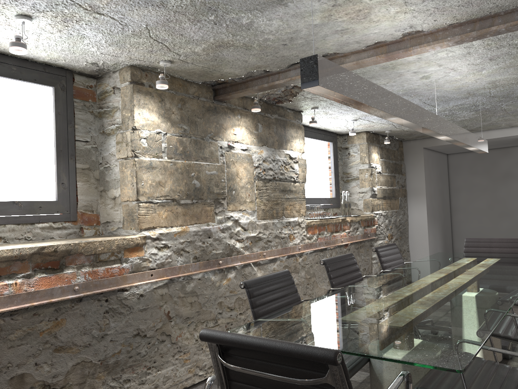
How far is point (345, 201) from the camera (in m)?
5.239
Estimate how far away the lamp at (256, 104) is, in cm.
358.0
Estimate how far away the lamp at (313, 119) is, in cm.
430.8
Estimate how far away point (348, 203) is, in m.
5.314
